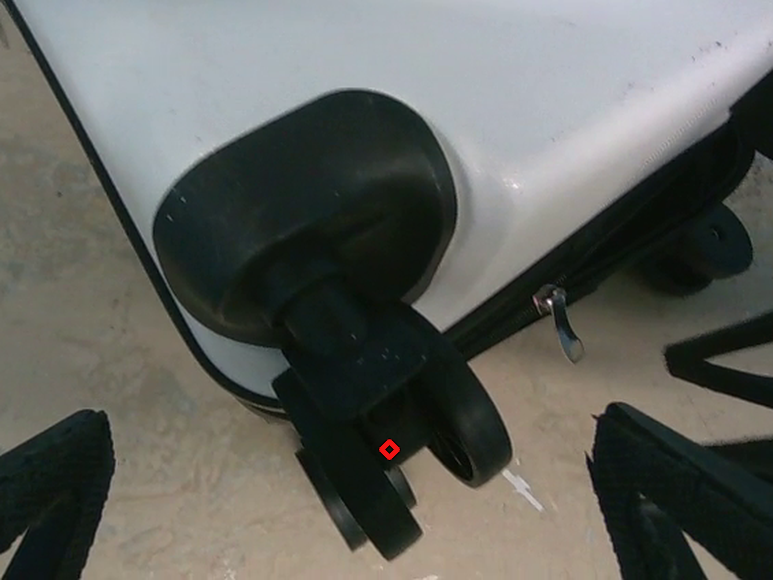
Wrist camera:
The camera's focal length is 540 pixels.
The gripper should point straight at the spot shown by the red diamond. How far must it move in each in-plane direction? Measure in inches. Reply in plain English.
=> Relative to where the gripper currently aims, the spot shown by the red diamond lies 0.4 inches to the right and 1.3 inches down.
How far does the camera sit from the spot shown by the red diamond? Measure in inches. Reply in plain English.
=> From the look of it, the spot shown by the red diamond is 5.3 inches from the camera.
